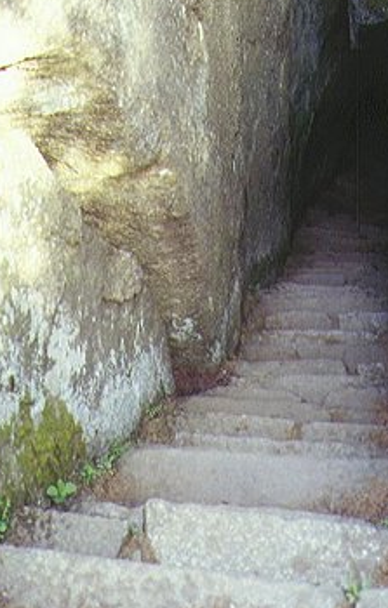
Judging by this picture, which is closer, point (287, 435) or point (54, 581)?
point (54, 581)

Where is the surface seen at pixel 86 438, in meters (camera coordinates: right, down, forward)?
(-0.54, 0.67, 4.74)

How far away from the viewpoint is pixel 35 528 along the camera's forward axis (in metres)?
3.99

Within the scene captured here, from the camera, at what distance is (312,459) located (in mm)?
4748

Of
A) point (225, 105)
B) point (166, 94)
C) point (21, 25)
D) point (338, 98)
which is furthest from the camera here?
point (338, 98)

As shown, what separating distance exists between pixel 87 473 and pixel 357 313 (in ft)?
13.2

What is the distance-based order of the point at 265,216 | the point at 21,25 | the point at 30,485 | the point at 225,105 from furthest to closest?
the point at 265,216 > the point at 225,105 > the point at 30,485 > the point at 21,25

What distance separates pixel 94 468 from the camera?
4704 mm

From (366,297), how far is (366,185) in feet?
19.5

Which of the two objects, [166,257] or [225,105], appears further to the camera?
[225,105]

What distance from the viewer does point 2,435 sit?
3938 millimetres

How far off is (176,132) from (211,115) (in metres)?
1.01

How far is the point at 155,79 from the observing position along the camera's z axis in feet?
15.8

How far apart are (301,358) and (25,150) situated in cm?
368

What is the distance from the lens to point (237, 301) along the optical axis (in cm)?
727

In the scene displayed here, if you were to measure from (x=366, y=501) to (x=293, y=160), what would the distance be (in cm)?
656

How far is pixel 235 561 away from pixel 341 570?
16.9 inches

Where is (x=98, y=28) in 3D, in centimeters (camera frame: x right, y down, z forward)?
(-43, -125, 401)

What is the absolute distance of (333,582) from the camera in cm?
357

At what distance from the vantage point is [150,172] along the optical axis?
4.89m

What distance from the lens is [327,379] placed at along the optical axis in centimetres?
647

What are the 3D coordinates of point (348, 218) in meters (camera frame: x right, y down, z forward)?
(2.21, -1.24, 12.84)
